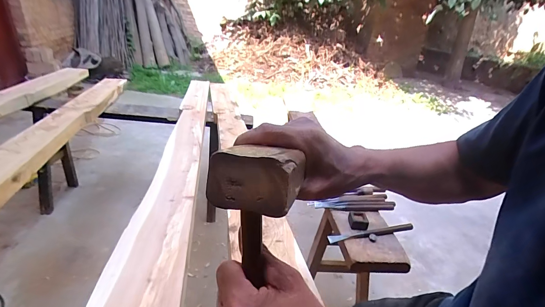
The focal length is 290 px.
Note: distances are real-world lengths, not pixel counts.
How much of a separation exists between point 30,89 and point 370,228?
4.869ft

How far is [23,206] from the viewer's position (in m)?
1.487

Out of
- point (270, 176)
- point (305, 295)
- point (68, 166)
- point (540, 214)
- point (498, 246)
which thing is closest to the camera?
point (270, 176)

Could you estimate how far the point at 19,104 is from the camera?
1.212 meters

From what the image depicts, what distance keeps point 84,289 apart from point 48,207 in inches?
22.73

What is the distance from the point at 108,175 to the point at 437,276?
182.5 cm

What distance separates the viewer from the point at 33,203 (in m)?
1.492

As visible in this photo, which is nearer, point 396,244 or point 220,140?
point 396,244

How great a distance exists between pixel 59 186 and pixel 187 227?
149.5 centimetres

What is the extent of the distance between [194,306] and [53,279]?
1.792ft

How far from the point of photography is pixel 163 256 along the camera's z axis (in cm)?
50.6

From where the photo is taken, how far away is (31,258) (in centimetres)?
116.7

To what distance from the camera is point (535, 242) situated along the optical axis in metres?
0.258

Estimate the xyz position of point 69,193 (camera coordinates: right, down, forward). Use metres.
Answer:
(-1.110, 0.221, 1.605)

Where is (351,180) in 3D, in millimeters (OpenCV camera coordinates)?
(87, 30, 319)

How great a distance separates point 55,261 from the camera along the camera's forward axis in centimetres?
115.9

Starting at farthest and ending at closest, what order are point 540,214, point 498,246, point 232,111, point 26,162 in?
point 232,111, point 26,162, point 498,246, point 540,214

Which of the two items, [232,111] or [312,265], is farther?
[232,111]

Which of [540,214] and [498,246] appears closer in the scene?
[540,214]

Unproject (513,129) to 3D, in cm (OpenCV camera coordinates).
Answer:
(27.2, -2.7, 33.0)

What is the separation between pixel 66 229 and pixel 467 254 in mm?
1950

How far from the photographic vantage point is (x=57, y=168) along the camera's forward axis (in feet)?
5.515

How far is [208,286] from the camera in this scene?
3.782 feet
